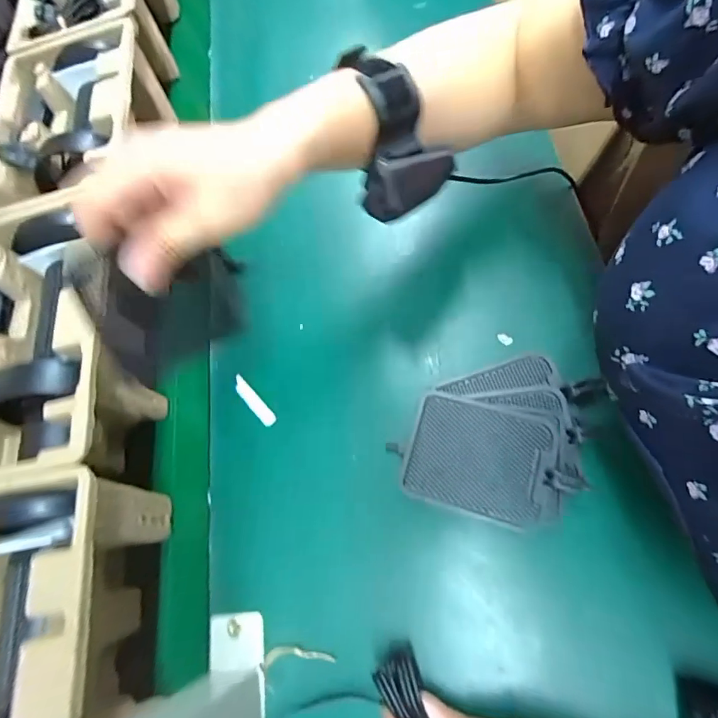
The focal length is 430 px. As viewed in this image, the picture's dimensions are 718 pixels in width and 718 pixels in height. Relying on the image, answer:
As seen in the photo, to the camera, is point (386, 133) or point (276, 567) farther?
point (276, 567)

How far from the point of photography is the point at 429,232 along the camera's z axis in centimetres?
39.7

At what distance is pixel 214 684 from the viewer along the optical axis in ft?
0.88

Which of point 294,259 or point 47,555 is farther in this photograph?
point 294,259

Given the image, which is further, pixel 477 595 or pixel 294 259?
pixel 294 259

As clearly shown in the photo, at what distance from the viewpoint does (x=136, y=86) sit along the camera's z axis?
45.3cm

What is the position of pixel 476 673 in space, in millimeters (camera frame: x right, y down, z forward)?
(73, 195, 265)

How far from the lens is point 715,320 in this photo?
0.17 meters

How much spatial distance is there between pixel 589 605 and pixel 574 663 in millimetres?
35

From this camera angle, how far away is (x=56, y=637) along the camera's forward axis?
23.5cm

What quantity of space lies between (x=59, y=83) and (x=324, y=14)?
0.46 metres

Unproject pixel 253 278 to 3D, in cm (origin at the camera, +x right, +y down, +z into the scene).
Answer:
(-9.7, -7.4, 39.5)

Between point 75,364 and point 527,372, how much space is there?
0.34 meters

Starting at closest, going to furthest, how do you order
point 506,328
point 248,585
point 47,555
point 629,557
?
point 47,555
point 629,557
point 248,585
point 506,328

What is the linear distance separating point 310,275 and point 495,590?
0.29 metres

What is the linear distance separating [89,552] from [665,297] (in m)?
0.33

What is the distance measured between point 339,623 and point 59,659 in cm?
16.7

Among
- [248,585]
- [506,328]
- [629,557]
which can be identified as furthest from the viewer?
[506,328]

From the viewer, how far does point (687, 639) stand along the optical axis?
26.2cm

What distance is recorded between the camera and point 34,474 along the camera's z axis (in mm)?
272

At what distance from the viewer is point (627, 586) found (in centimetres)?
27.6

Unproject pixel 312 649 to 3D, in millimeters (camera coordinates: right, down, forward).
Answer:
(-32, 199, 293)

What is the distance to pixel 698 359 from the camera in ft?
0.57
